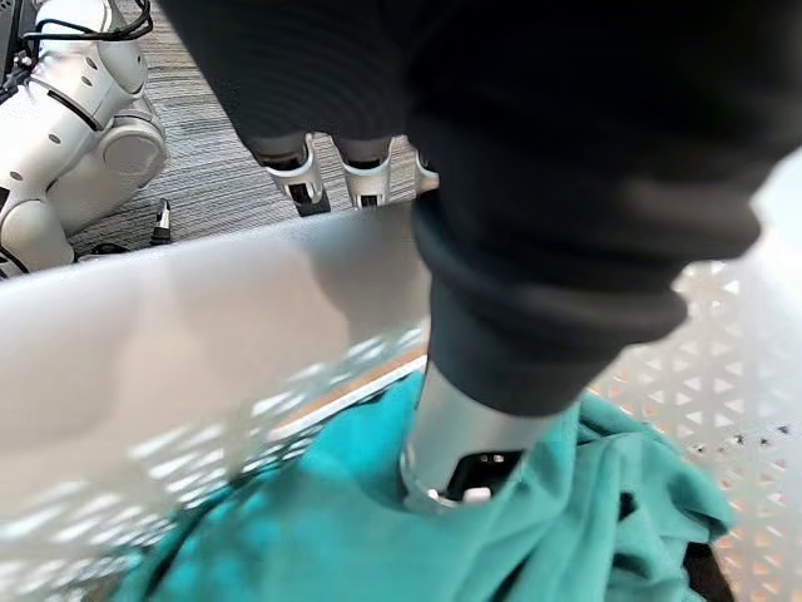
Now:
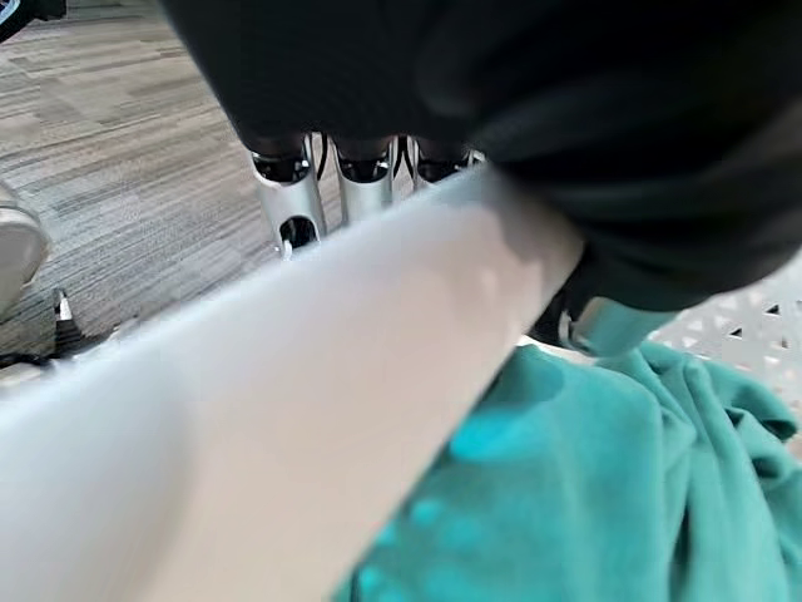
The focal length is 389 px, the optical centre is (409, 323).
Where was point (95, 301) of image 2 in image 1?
[191, 219]
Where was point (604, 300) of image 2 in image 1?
moved
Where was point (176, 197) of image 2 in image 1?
hidden
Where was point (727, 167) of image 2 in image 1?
moved
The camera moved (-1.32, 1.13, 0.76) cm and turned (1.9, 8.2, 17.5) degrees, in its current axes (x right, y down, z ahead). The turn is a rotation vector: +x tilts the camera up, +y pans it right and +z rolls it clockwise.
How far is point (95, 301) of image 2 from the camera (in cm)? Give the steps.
Match in image 1: (191, 219)
Lens distortion: small
Corrected for the turn = (191, 219) rotated by (-1.9, -8.2, -17.5) degrees = (91, 308)
Parallax in y = 308 - 301 = 7 px, too small to triangulate
Depth ≈ 65.3 cm
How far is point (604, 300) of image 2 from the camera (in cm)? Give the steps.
Match in image 1: it moved, so can't triangulate
Depth ≈ 7.5 cm
